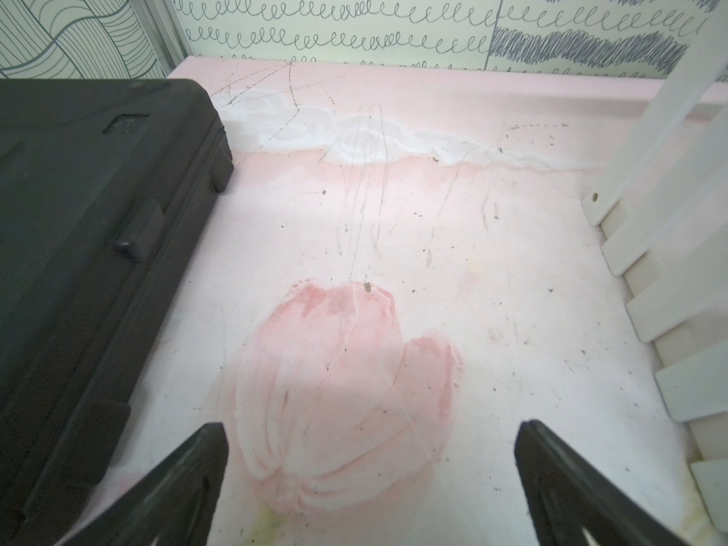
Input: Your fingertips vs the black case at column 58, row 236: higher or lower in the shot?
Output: Lower.
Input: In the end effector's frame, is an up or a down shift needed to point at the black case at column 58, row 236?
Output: Up.
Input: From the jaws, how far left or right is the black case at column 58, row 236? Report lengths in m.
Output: 0.126 m to the left.
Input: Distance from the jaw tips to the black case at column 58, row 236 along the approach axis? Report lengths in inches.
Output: 2.1 in.
